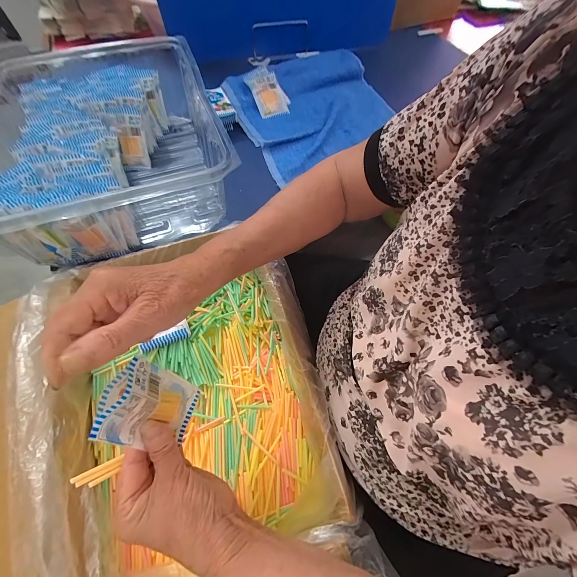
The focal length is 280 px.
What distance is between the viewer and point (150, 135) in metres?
0.578

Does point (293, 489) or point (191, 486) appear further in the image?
point (293, 489)

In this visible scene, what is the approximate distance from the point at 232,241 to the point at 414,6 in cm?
106.9

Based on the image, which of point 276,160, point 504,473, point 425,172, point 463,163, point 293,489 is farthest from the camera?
point 276,160

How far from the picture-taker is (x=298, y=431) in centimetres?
34.6

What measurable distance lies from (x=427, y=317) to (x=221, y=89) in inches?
26.76

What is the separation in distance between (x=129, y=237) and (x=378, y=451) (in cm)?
45.0

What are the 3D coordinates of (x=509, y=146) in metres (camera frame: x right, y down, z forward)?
(0.131, -0.084, 0.166)

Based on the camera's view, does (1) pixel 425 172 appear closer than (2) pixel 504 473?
No

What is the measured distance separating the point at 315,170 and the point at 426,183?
125mm

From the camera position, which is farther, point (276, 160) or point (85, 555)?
point (276, 160)

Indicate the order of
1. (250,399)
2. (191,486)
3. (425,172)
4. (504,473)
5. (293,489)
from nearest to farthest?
(504,473), (191,486), (425,172), (293,489), (250,399)

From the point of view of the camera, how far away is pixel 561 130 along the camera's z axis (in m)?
0.148

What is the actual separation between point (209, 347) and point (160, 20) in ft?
3.107

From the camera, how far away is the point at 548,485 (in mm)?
148

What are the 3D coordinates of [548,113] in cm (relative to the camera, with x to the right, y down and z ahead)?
(14.2, -9.5, 15.3)

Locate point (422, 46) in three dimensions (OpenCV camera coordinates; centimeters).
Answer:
(42.0, -76.2, 88.0)

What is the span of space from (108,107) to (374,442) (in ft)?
2.282

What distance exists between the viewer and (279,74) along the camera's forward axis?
0.682m

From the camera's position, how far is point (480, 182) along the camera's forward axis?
181 millimetres

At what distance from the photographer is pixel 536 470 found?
0.497ft

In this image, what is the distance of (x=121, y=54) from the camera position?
1.890 ft

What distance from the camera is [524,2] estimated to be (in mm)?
925
